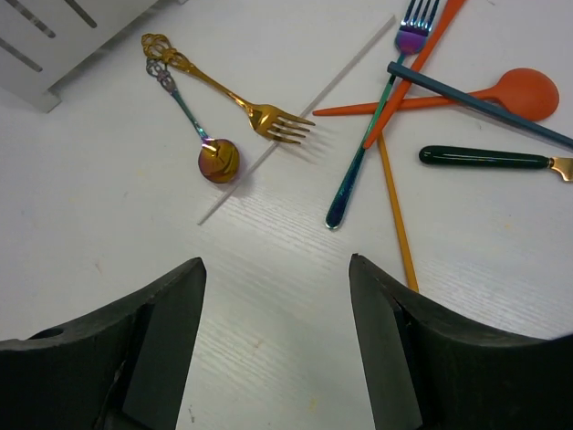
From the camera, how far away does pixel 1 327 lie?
1.001 feet

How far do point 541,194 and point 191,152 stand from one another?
0.265 m

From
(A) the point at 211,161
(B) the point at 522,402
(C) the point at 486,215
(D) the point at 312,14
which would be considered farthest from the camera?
(D) the point at 312,14

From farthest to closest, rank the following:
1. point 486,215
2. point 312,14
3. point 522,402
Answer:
1. point 312,14
2. point 486,215
3. point 522,402

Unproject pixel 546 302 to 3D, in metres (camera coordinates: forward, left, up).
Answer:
(0.226, -0.167, -0.056)

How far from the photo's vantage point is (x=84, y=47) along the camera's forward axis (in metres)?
0.321

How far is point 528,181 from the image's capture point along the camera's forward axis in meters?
0.246

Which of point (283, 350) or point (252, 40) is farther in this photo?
point (252, 40)

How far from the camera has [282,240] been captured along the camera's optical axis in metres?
0.272

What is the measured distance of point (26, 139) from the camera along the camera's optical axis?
0.348 metres

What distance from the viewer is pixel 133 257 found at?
0.967 ft

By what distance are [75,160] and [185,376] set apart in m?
0.282

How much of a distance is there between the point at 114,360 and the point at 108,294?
247 mm

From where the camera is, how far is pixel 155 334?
0.095m

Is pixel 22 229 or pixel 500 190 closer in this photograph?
pixel 500 190

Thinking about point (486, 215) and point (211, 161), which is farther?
point (211, 161)

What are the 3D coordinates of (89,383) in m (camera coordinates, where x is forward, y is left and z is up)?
(0.065, 0.036, -0.031)

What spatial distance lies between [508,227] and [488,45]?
0.144 m

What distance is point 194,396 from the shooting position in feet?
0.847

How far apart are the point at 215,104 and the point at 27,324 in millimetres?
245

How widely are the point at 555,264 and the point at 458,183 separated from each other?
0.080 metres

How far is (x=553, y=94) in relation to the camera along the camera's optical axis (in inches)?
9.81

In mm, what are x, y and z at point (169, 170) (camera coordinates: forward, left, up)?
(307, 100, 38)
